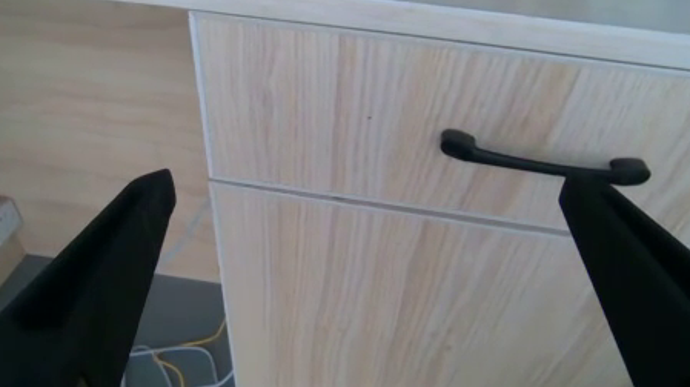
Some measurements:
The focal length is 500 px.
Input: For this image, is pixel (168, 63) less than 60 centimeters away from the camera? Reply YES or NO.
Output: NO
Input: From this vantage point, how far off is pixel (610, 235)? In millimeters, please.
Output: 108 millimeters
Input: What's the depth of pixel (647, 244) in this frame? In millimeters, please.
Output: 103 millimeters
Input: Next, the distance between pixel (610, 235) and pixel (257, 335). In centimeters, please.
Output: 46.0 centimeters
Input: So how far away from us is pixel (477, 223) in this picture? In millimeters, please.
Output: 374 millimeters
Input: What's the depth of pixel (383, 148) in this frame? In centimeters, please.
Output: 34.0 centimeters
